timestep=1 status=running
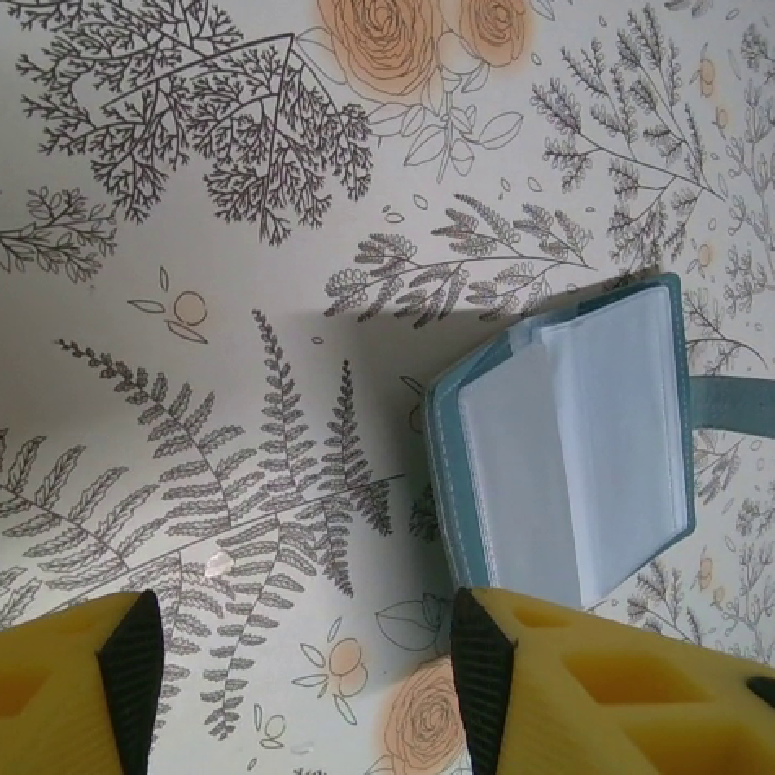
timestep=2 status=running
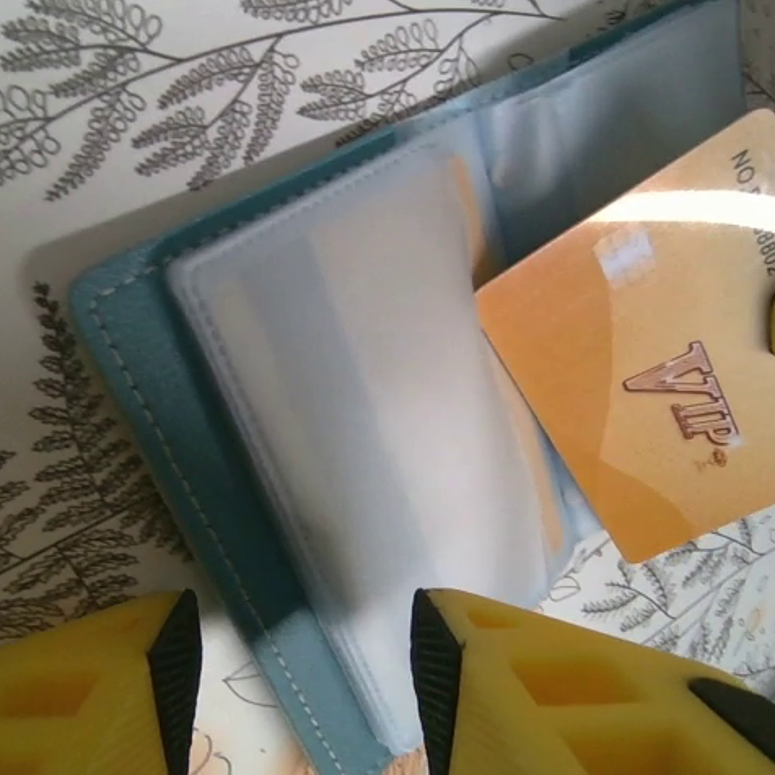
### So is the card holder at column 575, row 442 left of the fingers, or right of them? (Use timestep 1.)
right

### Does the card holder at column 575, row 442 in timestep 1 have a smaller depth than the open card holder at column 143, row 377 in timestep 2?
no

